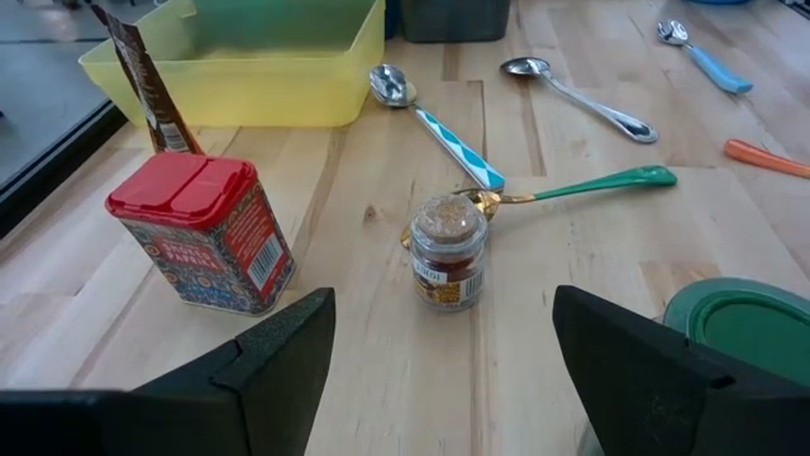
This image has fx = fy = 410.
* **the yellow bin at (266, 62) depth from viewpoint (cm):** 33
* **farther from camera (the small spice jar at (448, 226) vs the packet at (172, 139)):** packet
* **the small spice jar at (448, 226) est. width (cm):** 4
